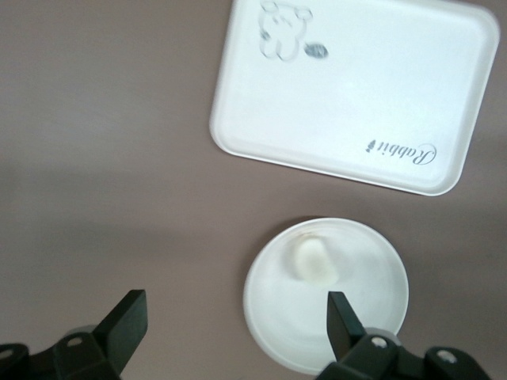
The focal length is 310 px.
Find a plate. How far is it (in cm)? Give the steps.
Position in the image: (286, 308)
Edges: (248, 328), (396, 253)
Apparent size = √((396 - 248)² + (328 - 253)²) = 166 px
Physical size ≈ 20.6 cm
Distance from the camera = focal length × physical size / apparent size = 310 × 20.6 / 166 = 38.5 cm
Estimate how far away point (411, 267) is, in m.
0.39
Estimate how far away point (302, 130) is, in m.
0.37
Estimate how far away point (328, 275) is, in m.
0.35
